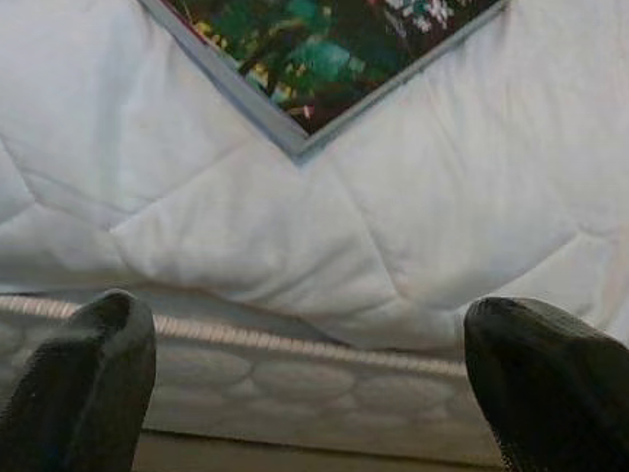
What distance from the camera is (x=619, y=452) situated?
64 mm

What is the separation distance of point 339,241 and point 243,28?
11.5 cm

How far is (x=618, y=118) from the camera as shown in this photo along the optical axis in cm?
36.8

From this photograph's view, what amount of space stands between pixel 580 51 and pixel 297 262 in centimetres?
22.9

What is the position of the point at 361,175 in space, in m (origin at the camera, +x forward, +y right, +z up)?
(0.302, 0.023, 0.030)

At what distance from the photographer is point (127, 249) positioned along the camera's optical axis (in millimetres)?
276

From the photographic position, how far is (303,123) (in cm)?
28.6

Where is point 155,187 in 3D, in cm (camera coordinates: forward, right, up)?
(27.8, -7.6, 2.3)

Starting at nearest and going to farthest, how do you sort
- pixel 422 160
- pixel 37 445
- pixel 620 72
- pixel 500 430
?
pixel 37 445, pixel 500 430, pixel 422 160, pixel 620 72

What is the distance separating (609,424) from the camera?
0.066 m

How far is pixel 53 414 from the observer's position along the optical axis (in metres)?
0.061

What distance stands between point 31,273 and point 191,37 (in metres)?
0.138

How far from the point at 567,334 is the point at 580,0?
0.391 metres

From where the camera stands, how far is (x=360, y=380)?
371 millimetres

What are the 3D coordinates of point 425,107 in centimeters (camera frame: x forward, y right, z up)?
(32.4, 5.8, 6.8)

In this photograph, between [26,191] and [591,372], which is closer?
[591,372]

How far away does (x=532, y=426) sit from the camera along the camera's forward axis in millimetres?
82

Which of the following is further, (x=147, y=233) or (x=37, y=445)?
(x=147, y=233)

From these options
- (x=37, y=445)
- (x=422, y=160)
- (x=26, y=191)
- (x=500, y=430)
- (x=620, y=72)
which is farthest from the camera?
(x=620, y=72)

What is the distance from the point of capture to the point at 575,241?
13.28 inches

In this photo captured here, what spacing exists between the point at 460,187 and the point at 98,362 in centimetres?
27.1

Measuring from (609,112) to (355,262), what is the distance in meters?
0.187

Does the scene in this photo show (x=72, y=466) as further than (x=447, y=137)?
No
